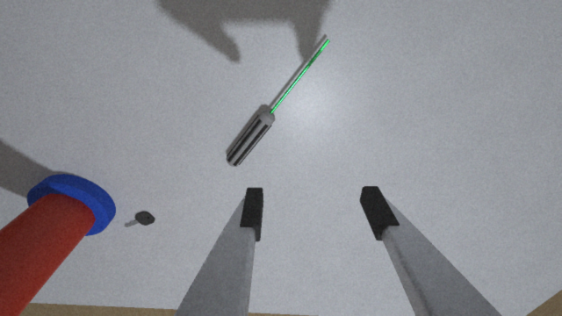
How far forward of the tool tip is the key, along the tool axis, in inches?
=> 5.3 in forward.
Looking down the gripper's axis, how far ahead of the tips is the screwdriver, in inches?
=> Approximately 4.8 in.
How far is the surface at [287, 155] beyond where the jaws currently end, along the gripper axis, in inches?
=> Approximately 5.5 in.
